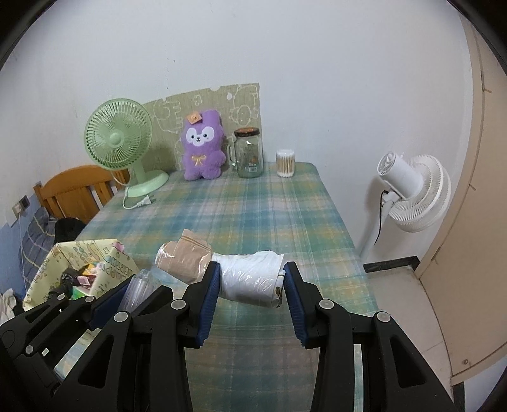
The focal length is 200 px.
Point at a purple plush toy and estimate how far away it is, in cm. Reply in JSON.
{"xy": [201, 138], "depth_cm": 54.0}
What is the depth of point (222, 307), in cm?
25.5
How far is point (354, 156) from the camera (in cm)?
63.0
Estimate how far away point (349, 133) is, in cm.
58.2
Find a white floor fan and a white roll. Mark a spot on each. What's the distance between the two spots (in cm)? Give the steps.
White floor fan: pixel (418, 199), depth ≈ 45.3 cm
White roll: pixel (252, 279), depth ≈ 10.8 cm
Difference in the image plane ≈ 53.7 cm
Depth difference = 45.3 - 10.8 = 34.5 cm
Total distance = √(difference in the image plane² + depth difference²) = √(53.7² + 34.5²) = 63.8 cm
